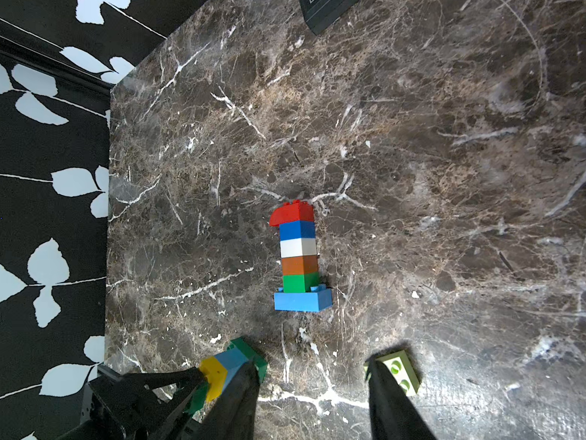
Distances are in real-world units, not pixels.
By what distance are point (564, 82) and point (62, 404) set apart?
1059 millimetres

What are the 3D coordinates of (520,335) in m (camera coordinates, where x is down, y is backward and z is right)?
(0.087, -0.191, 0.185)

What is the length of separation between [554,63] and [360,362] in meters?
0.305

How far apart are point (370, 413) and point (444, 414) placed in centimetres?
20.2

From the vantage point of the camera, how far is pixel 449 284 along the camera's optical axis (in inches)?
8.81

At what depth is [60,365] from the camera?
66.4cm

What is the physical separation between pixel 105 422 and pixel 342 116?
1.170ft

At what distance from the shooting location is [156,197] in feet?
1.870

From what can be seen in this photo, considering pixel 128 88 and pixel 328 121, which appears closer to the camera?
pixel 328 121

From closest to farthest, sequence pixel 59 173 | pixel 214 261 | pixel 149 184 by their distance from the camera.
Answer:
pixel 214 261 → pixel 149 184 → pixel 59 173

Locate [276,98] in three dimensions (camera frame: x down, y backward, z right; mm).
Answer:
(-162, -371, -22)

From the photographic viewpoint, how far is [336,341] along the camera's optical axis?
0.290 meters

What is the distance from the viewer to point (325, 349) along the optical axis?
0.298 meters

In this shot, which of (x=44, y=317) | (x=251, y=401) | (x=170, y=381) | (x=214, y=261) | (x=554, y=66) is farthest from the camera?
(x=44, y=317)

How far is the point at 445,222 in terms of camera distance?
229 millimetres

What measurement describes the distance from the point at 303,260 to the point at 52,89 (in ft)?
2.741

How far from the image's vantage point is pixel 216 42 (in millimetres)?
467

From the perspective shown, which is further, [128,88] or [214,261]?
[128,88]

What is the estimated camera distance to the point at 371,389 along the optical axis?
8.5 centimetres

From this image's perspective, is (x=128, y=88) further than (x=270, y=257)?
Yes

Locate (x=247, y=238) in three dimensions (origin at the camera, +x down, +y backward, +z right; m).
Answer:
(0.027, -0.391, -0.068)

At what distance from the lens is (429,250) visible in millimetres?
236

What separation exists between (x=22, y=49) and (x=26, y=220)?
1.234 feet
